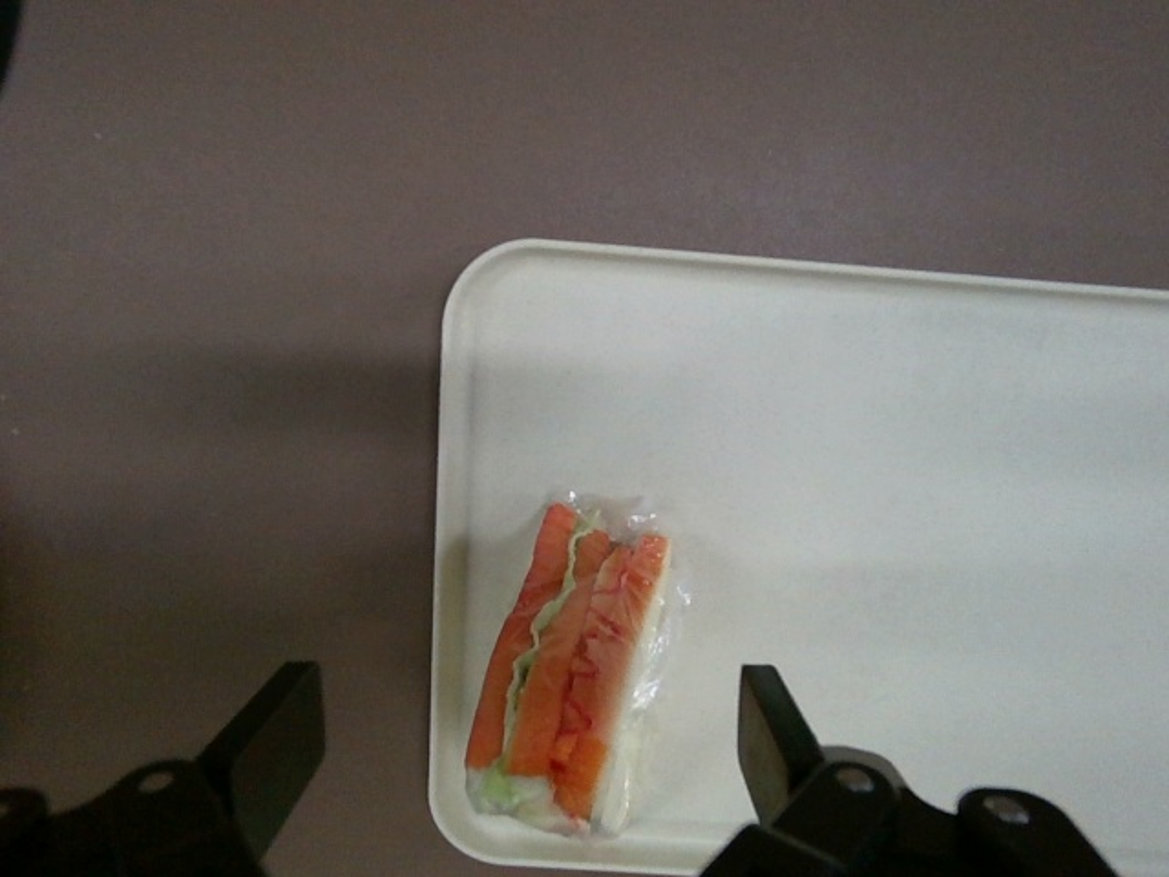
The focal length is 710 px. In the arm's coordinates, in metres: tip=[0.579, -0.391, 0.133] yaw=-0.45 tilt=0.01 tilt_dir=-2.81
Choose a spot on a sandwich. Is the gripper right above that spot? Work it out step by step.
Sandwich: at (576, 680)
Going straight down, the gripper lands at: (557, 533)
Offset right in the image ≈ 0.007 m
Offset up in the image ≈ -0.031 m
Image right, in the arm's axes = (cos(yaw), sin(yaw)) = (cos(-0.45), sin(-0.45)) = (0.900, -0.435)
Image up, in the arm's axes = (-sin(yaw), cos(yaw)) = (0.435, 0.900)
Move = offset right * image right + offset up * image up = 0.007 * (0.900, -0.435) + (-0.031) * (0.435, 0.900) = (-0.007, -0.031) m
Target = tip + move = (0.579, -0.391) + (-0.007, -0.031) = (0.572, -0.422) m
Length of the move = sqrt((-0.007)^2 + (-0.031)^2) = 0.032 m
Lined up (within 0.02 m)? 0.032 >= 0.02, so no
